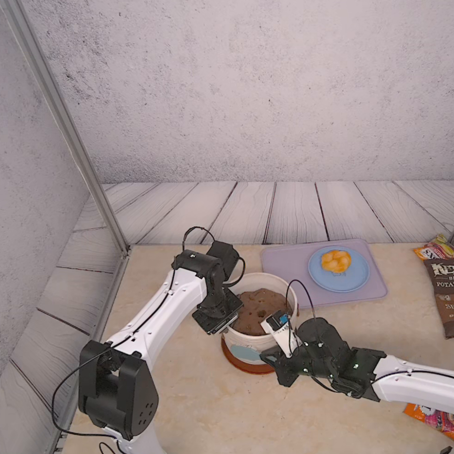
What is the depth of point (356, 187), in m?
1.093
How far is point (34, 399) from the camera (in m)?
0.805
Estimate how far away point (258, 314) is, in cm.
91.2
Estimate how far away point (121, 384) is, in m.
0.454
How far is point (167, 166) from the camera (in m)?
1.042
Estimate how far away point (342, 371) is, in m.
0.632
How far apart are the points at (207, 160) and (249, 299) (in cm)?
42.8
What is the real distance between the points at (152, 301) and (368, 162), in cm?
77.2
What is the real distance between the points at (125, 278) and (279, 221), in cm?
54.8
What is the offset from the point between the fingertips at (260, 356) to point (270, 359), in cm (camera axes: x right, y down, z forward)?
2.2, 0.4, -1.1
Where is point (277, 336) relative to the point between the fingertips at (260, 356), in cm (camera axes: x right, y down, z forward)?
3.6, -6.1, -8.2
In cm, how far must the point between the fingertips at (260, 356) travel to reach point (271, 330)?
11.3
